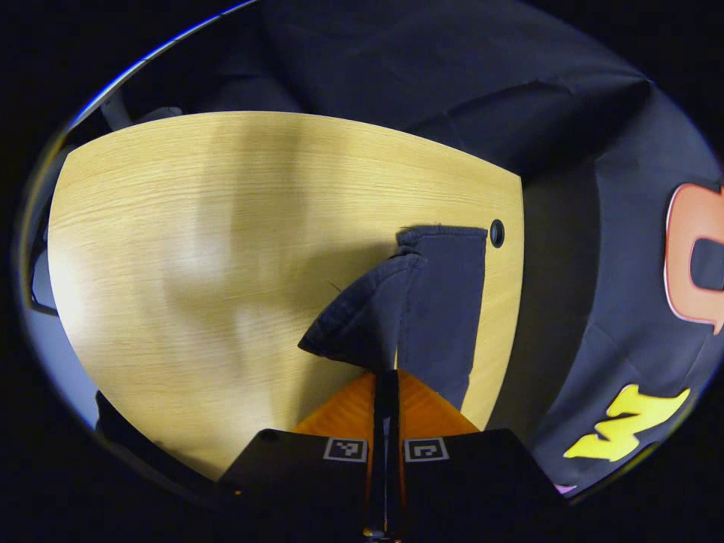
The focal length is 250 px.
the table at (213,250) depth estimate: 0.192 metres
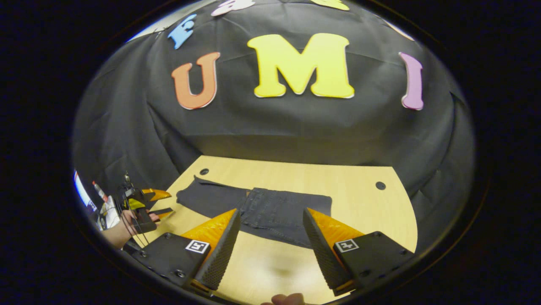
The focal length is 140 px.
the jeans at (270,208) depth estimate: 0.395 metres
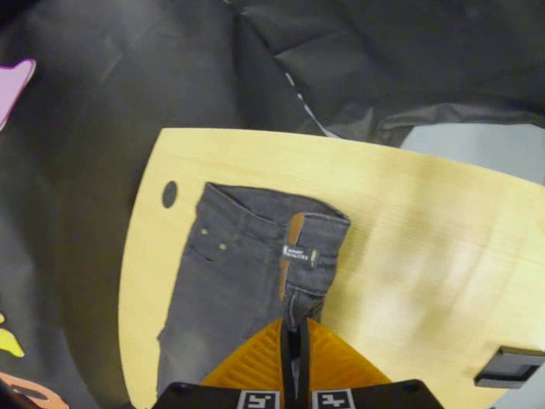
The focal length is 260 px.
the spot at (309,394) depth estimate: 0.060 metres
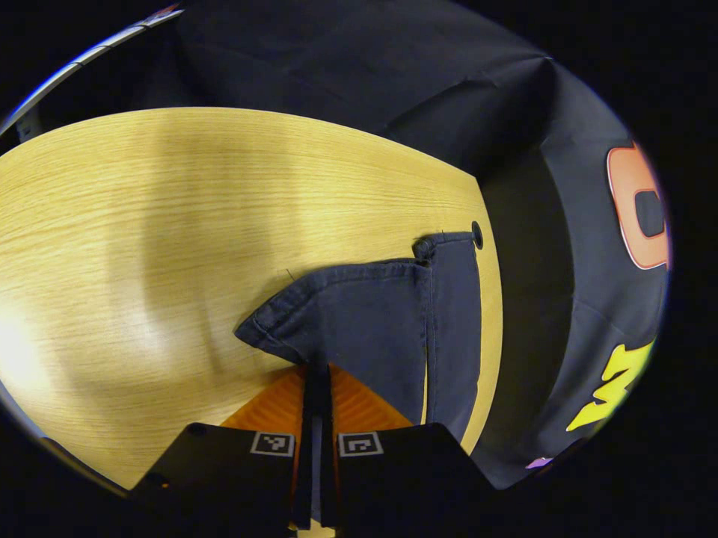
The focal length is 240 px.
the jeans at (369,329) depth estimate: 0.195 metres
